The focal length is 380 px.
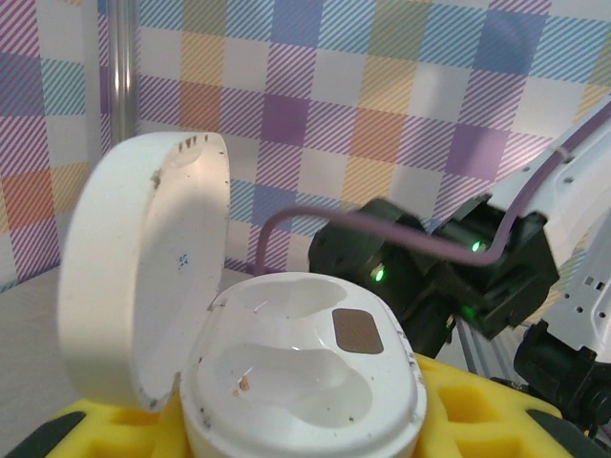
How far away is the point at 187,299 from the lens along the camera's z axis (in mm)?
84

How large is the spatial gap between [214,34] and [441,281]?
652 mm

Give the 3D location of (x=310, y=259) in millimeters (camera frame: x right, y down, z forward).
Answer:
(7, 18, 238)

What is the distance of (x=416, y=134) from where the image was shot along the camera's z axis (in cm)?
66.6

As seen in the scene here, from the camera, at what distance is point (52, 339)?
48.8 cm

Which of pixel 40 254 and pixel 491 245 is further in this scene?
pixel 40 254

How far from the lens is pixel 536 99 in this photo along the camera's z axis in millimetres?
610

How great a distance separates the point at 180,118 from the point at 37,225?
1.069 ft

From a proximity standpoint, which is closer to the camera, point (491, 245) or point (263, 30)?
point (491, 245)

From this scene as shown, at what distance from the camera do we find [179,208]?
0.077 m

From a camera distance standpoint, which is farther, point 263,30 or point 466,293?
point 263,30

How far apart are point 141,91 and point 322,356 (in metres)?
0.826

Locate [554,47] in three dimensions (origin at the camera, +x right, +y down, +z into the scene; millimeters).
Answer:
(399, -288, 583)

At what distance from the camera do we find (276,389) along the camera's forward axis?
61 mm

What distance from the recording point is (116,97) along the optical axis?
73.9cm

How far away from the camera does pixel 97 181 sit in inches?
2.16

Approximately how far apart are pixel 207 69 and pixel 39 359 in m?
0.554

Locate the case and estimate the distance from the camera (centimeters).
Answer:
[305,367], 6.4 centimeters
